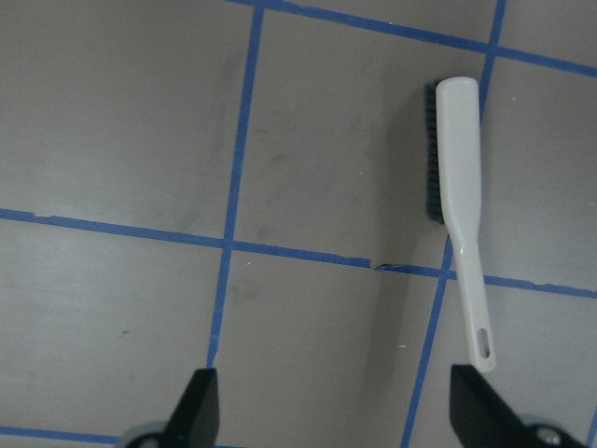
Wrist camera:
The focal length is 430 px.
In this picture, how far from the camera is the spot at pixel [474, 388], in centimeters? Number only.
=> 13.0
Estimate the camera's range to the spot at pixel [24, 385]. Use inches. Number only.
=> 17.9
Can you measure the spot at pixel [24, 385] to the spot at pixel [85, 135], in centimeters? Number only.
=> 27.4
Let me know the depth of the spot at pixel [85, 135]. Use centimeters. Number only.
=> 41.5
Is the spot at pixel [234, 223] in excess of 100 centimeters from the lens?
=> nope
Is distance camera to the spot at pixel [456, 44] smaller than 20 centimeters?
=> nope
